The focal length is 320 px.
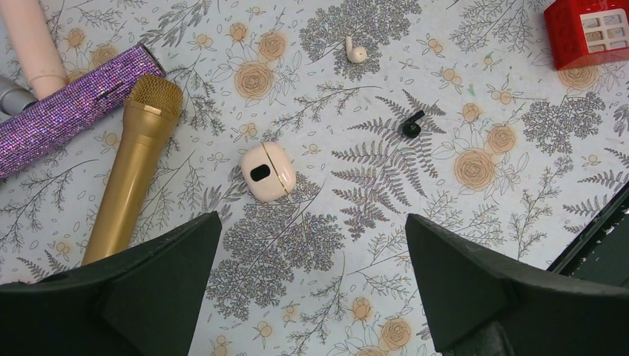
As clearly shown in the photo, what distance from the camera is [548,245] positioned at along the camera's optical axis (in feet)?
0.991

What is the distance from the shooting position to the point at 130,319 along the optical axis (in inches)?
3.13

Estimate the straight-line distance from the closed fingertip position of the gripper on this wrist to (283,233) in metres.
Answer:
0.166

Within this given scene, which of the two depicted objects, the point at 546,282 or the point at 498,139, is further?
the point at 498,139

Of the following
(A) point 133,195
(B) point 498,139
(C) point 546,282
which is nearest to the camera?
(C) point 546,282

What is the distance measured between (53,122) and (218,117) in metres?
0.145

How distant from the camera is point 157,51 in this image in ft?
1.084

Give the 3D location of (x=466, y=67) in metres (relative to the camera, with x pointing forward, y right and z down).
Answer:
(0.321, 0.153, -0.116)

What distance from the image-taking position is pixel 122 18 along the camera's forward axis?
0.335 metres

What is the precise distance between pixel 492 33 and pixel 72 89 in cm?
41.2

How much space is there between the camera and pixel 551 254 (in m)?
0.301

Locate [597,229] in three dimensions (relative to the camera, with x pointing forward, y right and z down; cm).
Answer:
(30.3, 27.0, 4.6)

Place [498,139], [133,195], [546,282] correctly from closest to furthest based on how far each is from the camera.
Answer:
[546,282]
[133,195]
[498,139]

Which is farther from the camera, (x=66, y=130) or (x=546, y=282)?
(x=66, y=130)

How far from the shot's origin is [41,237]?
314 mm

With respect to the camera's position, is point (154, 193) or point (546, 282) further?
point (154, 193)

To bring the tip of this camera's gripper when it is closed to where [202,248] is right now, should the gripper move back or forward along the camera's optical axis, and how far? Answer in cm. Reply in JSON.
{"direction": "back", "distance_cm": 2.1}

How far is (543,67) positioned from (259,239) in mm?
332

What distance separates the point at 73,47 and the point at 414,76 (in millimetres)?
358

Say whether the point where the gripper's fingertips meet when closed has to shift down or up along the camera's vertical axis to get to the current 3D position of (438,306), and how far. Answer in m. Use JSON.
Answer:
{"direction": "down", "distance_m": 0.025}

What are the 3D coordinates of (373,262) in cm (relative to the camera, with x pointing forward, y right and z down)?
(30.5, 5.5, 7.7)

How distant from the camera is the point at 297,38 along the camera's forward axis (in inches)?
12.91

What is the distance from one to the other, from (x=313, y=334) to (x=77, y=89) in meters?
0.314

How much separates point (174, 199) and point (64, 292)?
0.273m

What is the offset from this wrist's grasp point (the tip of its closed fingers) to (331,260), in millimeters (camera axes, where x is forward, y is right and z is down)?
(157, 17, 57)

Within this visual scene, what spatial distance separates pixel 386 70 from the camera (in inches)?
12.70

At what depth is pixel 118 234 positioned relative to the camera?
0.939 feet
